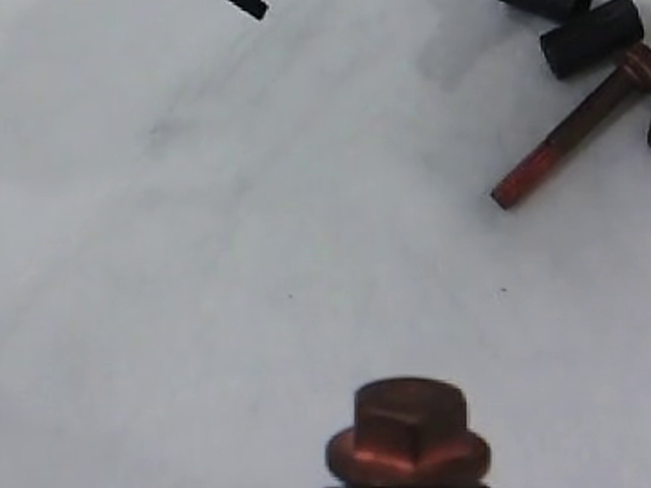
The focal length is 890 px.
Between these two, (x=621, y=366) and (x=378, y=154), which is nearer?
(x=621, y=366)

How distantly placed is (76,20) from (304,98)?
128 millimetres

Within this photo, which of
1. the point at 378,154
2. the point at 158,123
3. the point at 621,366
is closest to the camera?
the point at 621,366

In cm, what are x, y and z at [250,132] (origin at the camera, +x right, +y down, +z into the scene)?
(-3.0, -4.5, 36.9)

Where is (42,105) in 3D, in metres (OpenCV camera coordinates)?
(-0.126, -0.062, 0.415)

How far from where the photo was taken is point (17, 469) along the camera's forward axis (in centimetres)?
35.7

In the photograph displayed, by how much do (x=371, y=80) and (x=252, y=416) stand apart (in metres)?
0.14

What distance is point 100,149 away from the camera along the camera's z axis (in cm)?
39.5

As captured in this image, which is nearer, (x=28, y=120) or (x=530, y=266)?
(x=530, y=266)

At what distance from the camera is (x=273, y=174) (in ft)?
1.17

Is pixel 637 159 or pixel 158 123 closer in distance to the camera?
pixel 637 159

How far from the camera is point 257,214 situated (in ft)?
1.16

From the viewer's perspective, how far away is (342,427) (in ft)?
1.03

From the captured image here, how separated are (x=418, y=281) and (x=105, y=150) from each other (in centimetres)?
15.7

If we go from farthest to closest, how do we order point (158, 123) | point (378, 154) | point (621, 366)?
point (158, 123), point (378, 154), point (621, 366)

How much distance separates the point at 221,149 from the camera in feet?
1.22

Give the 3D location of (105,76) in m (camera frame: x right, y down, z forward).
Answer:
(-0.097, -0.074, 0.407)

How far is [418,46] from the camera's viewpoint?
353mm

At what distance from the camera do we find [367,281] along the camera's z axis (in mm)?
328

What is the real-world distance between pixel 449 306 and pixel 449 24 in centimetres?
11.5

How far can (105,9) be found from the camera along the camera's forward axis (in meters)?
0.42

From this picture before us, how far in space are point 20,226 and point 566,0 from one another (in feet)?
0.80

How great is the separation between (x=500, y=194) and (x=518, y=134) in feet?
0.09
